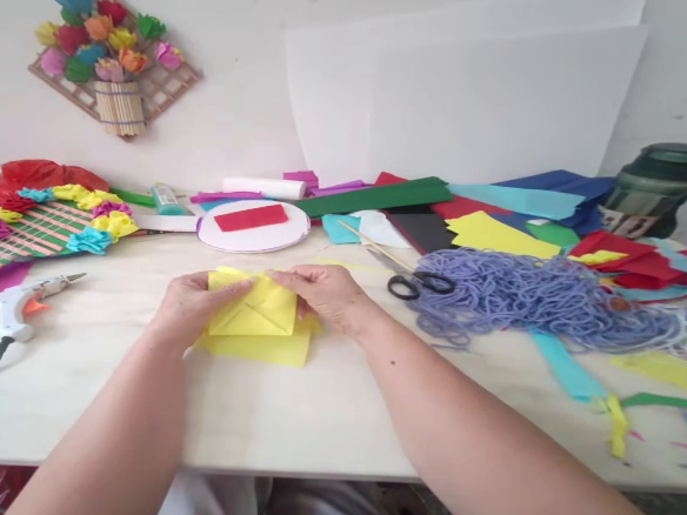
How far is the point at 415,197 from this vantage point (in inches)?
27.31

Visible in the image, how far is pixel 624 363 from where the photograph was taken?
420mm

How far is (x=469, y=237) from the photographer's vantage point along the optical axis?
0.608 meters

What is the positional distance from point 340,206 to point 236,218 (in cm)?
19.2

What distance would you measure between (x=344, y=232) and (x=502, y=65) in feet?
1.404

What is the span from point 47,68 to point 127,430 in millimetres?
772

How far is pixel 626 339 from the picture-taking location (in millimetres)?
437

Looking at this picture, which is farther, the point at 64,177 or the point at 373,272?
the point at 64,177

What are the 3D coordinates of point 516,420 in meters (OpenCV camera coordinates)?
(0.104, 0.137, 0.266)

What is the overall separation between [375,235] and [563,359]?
0.304 meters

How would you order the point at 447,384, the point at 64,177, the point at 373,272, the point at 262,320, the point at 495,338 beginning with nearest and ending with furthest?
the point at 447,384 < the point at 262,320 < the point at 495,338 < the point at 373,272 < the point at 64,177

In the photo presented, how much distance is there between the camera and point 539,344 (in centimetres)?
42.6

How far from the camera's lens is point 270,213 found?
617mm

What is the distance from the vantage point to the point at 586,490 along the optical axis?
23.2 cm

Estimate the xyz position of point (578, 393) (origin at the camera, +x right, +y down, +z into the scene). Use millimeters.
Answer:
(189, 153, 371)

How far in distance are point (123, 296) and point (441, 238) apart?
46.7 cm

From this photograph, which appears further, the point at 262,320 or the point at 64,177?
the point at 64,177

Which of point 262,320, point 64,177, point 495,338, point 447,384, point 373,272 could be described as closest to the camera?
point 447,384

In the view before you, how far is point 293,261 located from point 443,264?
0.195 meters

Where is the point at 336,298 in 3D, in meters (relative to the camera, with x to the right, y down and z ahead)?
(-0.008, 0.049, 0.344)

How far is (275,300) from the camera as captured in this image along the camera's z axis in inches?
14.01

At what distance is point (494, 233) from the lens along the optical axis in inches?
24.44

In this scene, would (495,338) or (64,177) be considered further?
(64,177)
